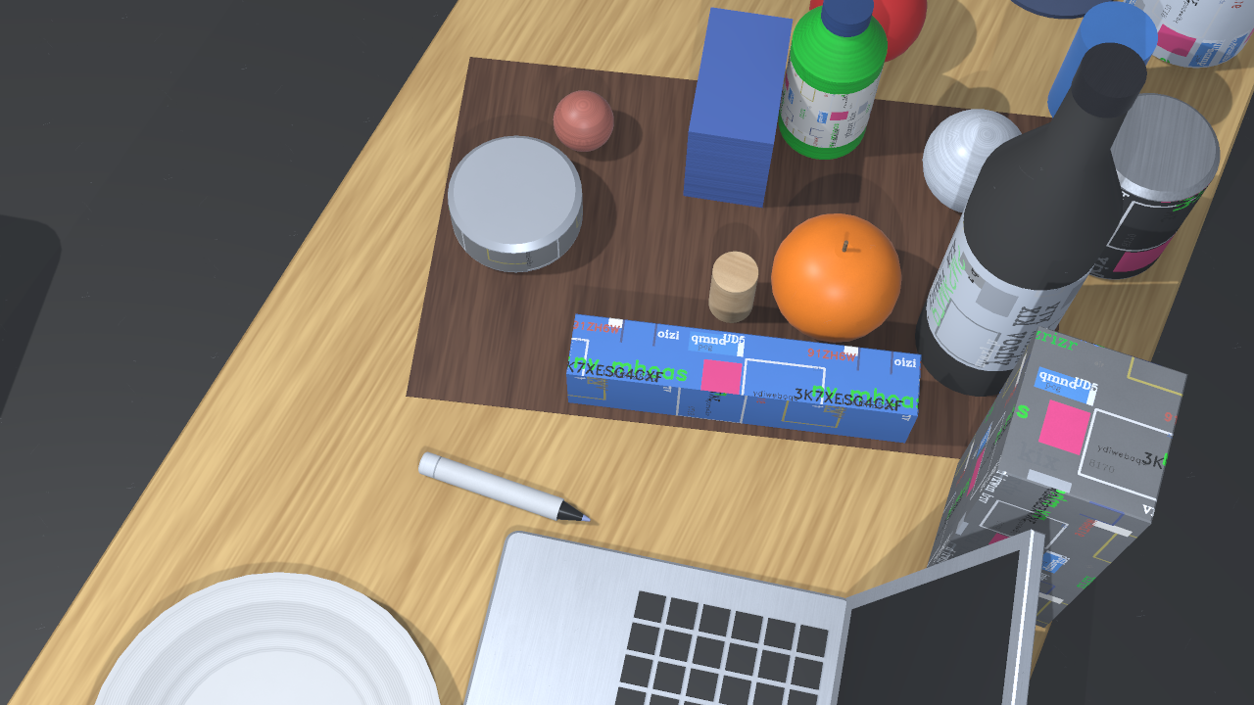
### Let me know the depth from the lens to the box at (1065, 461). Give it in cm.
74.9 centimetres

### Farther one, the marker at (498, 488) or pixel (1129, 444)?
the marker at (498, 488)

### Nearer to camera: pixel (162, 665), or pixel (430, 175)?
pixel (162, 665)

